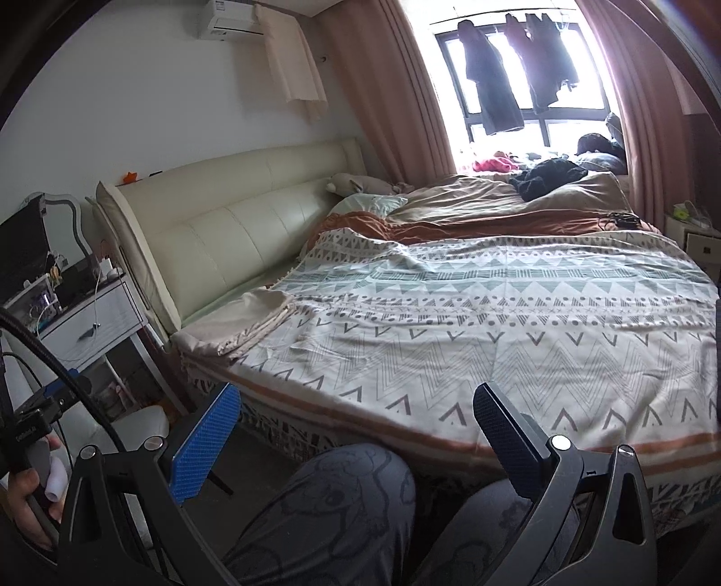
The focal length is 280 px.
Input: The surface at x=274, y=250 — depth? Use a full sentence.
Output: The z-distance from the camera to the surface at x=274, y=250 is 134.8 cm.
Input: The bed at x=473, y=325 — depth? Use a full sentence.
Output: The z-distance from the camera to the bed at x=473, y=325 is 55.4 cm.
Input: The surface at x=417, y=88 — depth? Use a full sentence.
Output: The z-distance from the camera to the surface at x=417, y=88 is 141.1 cm.
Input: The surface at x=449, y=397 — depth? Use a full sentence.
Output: The z-distance from the camera to the surface at x=449, y=397 is 38.6 cm.
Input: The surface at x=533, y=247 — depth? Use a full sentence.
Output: The z-distance from the camera to the surface at x=533, y=247 is 88.0 cm.
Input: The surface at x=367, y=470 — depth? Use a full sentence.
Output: The z-distance from the camera to the surface at x=367, y=470 is 29.8 cm.
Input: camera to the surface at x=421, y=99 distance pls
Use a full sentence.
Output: Measured from the camera, the surface at x=421, y=99 is 145.2 cm away.
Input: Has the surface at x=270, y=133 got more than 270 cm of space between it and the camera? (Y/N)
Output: N
